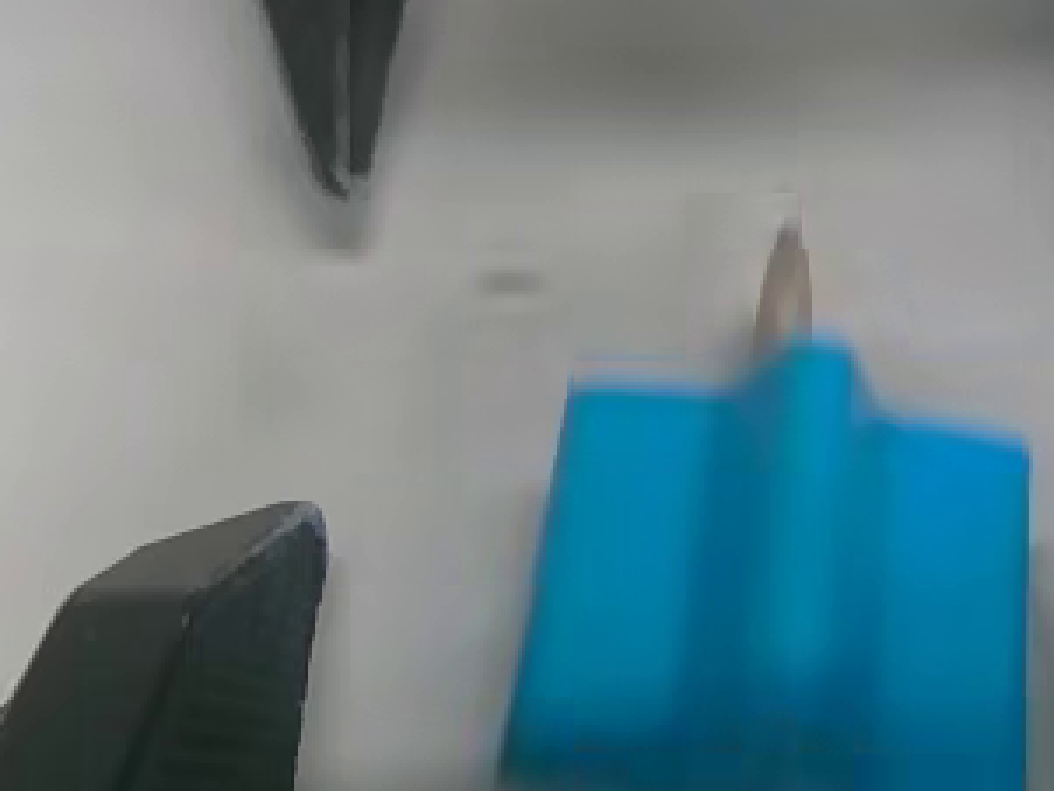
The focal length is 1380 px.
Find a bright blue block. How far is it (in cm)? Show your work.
Position in the image: (779, 572)
Opposite edges: (540, 570), (1025, 604)
Span in pixels = √((1025 - 540)² + (604 - 570)²) = 486 px
Real span ≈ 3.2 cm
Depth = focal length × real span / span in pixels = 1380 × 3.2 / 486 = 9.1 cm
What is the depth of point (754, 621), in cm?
8.3
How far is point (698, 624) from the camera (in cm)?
8.4
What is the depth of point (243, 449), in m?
0.117
